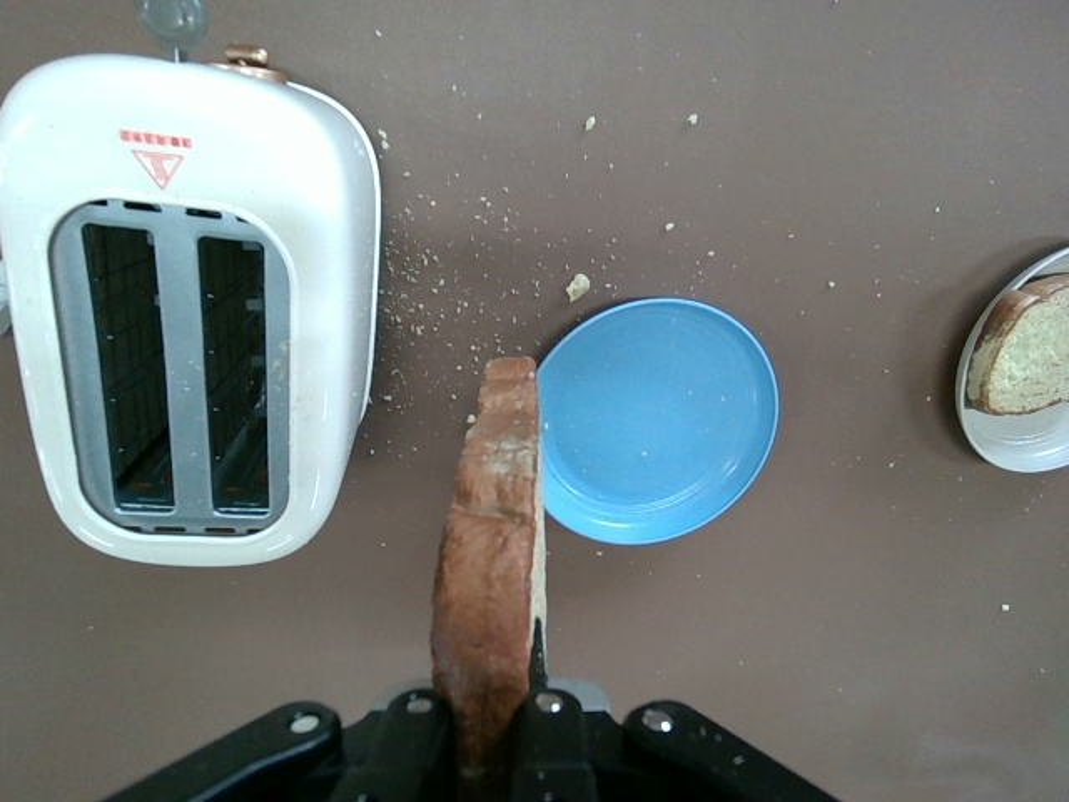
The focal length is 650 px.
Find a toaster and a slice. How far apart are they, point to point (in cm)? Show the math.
Toaster: at (191, 208), depth ≈ 25.0 cm
Slice: at (1019, 366), depth ≈ 48.5 cm
Offset in the image plane ≈ 50.1 cm
Depth offset = 48.5 − 25.0 = 23.5 cm
Straight-line distance = √(offset in the image plane² + depth offset²) = √(50.1² + 23.5²) = 55.3 cm
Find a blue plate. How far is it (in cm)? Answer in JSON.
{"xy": [658, 400], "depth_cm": 48.8}
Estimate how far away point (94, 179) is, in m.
0.24
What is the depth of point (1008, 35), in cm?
42.8
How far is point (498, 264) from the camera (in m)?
0.43
